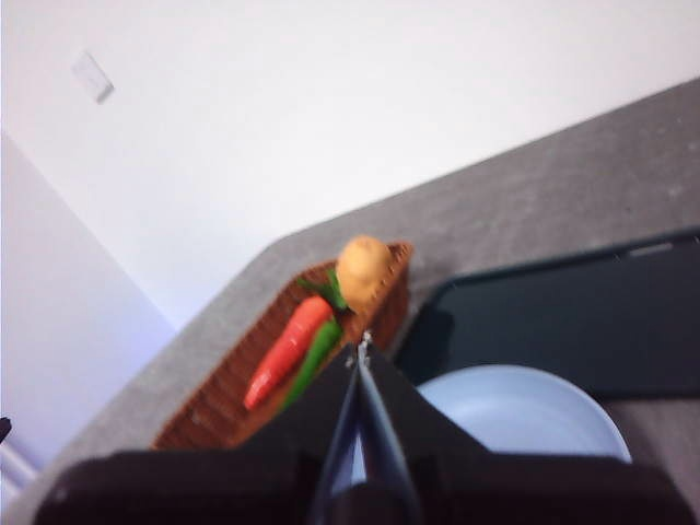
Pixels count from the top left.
Relative to the pepper @ (290, 347), does the gripper go toward or away from it when sliding slightly right in the camera's view?
(A) away from (B) toward
A
Looking at this photo's reflection in a mirror, which side of the picture is the wicker basket @ (214, 420) on, right or left?
(A) right (B) left
A
If the black tray @ (606, 319) were slid straight up to the top edge of the photo, would it still be in the right half?
(A) no (B) yes
B
